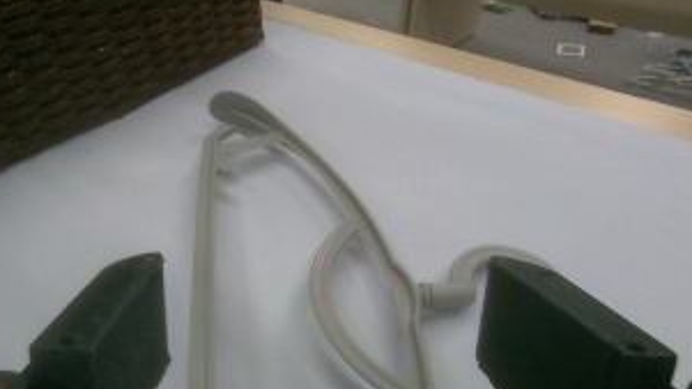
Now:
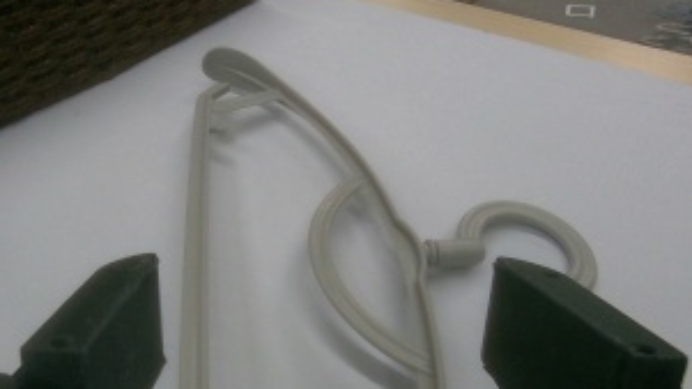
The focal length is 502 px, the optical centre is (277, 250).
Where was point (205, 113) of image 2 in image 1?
[212, 154]
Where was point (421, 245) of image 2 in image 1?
[416, 287]
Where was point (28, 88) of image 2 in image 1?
[43, 126]
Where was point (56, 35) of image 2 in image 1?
[71, 77]
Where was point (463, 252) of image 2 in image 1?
[455, 294]
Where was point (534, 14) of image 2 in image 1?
[527, 53]
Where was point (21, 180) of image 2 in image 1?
[34, 215]
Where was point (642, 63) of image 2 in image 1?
[626, 112]
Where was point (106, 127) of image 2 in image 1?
[116, 165]
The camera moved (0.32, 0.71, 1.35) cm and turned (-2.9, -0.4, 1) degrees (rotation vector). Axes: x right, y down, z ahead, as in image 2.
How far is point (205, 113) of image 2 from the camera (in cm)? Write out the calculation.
Match in image 1: (212, 154)
Lens distortion: small
Corrected for the turn = (212, 154) rotated by (2.9, 0.4, -1) degrees = (213, 129)
Parallax in y = 129 - 113 = 16 px
Pixels from centre = 129 - 250 = -121 px
Depth = (focal length * move down - pixels from centre * move ahead) / parallax = (502 * 0.71 - (-121) * 1.35) / 16 = (356.42 - (-163.35)) / 16 = 519.77 / 16 = 32.5 cm
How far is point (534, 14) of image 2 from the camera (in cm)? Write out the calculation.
Match in image 1: (527, 53)
Lens distortion: small
Corrected for the turn = (527, 53) rotated by (2.9, 0.4, -1) degrees = (533, 18)
Parallax in y = 18 - 14 = 4 px, too small to triangulate
Depth by eye: about 183.2 cm
